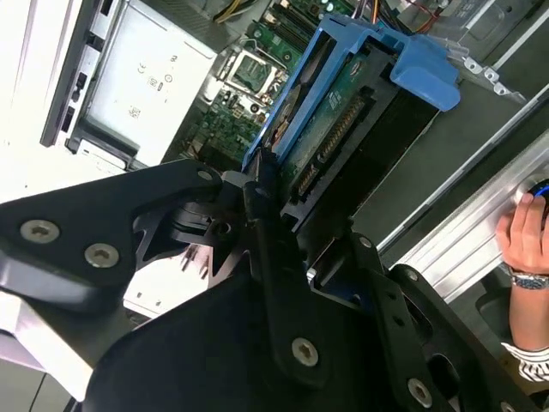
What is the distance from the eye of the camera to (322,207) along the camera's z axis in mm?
129

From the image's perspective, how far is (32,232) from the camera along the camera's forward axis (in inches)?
2.56

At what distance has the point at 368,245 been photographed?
0.13 m

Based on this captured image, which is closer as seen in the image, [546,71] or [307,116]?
[307,116]

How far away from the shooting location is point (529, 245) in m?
0.47

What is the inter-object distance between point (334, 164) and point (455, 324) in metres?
0.06

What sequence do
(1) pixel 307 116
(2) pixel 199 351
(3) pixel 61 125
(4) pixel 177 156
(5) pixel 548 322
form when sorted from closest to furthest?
(2) pixel 199 351 < (1) pixel 307 116 < (3) pixel 61 125 < (4) pixel 177 156 < (5) pixel 548 322

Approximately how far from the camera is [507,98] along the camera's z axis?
309 millimetres

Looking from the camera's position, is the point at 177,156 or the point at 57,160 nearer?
the point at 177,156

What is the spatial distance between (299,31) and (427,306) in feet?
1.18

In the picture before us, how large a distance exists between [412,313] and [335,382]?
0.05 meters

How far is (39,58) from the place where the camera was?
0.44 metres

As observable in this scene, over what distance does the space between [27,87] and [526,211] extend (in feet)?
2.34

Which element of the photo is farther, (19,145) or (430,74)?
(19,145)

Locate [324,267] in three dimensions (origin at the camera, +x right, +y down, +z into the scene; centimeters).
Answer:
(2.0, 2.4, 12.9)

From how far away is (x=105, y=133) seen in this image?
317 mm

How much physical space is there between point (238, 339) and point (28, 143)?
22.68 inches

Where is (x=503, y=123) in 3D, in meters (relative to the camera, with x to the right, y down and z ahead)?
(0.200, -0.071, 0.293)

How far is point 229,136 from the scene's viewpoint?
1.511 ft

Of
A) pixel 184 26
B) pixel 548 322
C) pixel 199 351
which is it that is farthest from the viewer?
pixel 548 322

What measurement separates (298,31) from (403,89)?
0.32m

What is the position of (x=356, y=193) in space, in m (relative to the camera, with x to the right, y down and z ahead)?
(0.031, -0.004, 0.125)

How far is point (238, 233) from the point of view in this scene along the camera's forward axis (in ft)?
0.37
